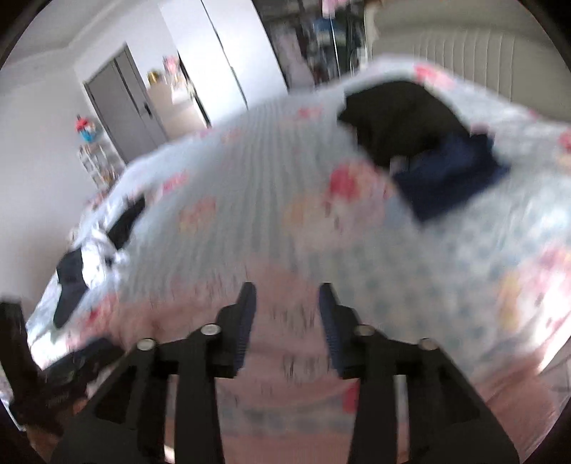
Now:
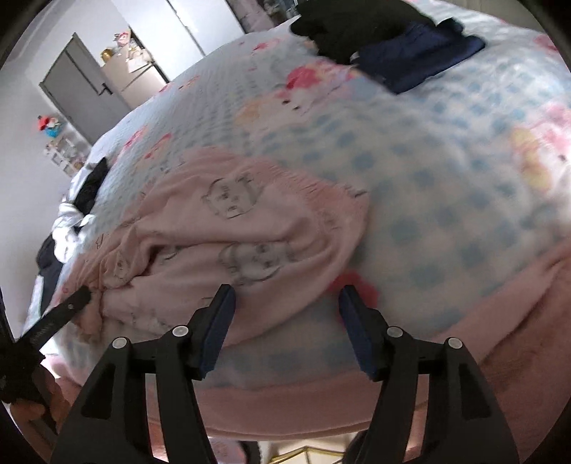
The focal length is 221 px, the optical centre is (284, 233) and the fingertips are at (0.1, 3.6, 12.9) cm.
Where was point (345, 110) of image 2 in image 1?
[378, 242]
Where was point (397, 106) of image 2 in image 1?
[418, 244]
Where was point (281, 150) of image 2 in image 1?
[324, 278]
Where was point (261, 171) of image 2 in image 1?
[305, 299]
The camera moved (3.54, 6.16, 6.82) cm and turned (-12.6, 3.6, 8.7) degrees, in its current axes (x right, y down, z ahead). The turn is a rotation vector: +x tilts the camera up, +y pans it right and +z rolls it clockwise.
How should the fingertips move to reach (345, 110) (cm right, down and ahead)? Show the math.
In image 1: (378, 242)
Lens distortion: too large to triangulate
Depth ≈ 19.1 cm
Right of the camera ≈ 6.1 cm
Down from the camera ≈ -12.4 cm
From the fingertips = (right, down, depth) - fingertips = (6.1, -12.4, 19.1) - (0.1, 3.6, 12.9) = (6.0, -16.0, 6.2) cm
Would the fingertips close on that exact spot? no
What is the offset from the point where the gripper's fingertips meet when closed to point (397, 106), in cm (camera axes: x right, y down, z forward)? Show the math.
In image 1: (418, 244)
Lens distortion: too large to triangulate
Depth ≈ 16.7 cm
Right of the camera ≈ 10.9 cm
Down from the camera ≈ -12.3 cm
From the fingertips = (right, down, depth) - fingertips = (10.9, -12.3, 16.7) - (0.1, 3.6, 12.9) = (10.8, -15.9, 3.8) cm
Would the fingertips close on that exact spot? no
